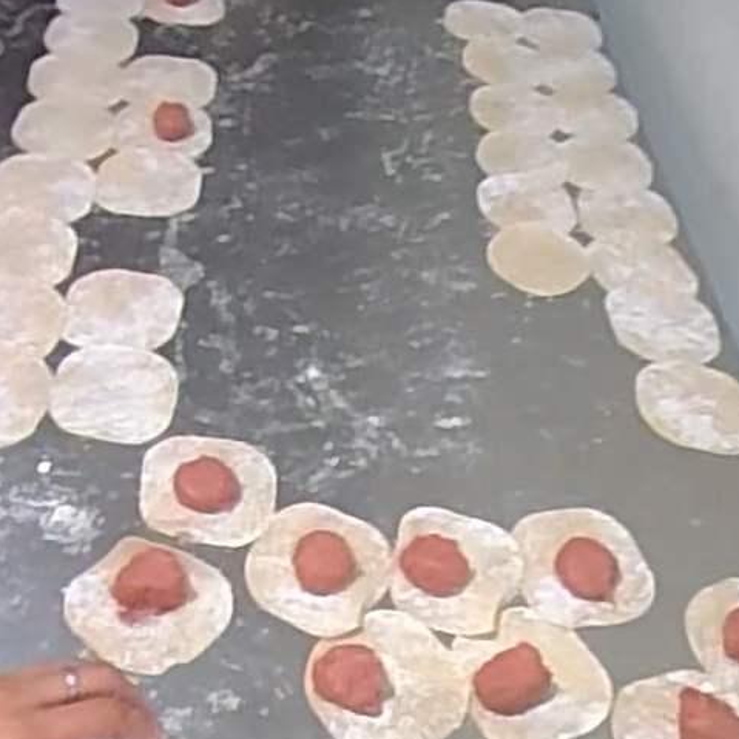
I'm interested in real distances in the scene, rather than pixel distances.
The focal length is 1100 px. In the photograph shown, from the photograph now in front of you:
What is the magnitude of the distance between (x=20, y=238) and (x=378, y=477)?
0.34m

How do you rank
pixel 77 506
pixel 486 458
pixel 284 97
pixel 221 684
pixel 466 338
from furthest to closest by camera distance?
pixel 284 97 > pixel 466 338 > pixel 486 458 > pixel 77 506 > pixel 221 684

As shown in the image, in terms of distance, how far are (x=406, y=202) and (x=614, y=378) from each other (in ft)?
0.74

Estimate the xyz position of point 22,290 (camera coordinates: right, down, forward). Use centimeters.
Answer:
(-24.5, -5.6, 76.6)

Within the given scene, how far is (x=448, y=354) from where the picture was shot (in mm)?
773

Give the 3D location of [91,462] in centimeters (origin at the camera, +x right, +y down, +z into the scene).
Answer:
(-17.1, 5.7, 67.1)

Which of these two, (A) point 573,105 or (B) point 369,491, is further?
(A) point 573,105

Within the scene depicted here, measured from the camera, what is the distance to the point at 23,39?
0.97 meters

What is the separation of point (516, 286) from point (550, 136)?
0.20 metres

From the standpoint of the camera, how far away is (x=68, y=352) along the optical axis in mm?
729

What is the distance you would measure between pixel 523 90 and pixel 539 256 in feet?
0.76

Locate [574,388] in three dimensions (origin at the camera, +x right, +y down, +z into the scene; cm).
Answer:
(14.2, 1.3, 76.9)

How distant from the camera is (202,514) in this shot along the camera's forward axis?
0.65 metres

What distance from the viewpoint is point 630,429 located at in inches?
29.35

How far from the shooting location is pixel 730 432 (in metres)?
0.76

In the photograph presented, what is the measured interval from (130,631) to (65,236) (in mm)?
337

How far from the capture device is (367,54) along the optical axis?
102.5 centimetres

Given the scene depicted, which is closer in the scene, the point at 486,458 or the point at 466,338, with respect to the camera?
the point at 486,458

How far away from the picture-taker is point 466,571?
2.117 ft

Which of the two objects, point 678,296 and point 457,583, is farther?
point 678,296

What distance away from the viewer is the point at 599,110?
99.6 centimetres

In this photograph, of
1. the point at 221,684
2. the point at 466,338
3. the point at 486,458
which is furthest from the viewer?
the point at 466,338

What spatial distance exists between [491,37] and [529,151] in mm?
189
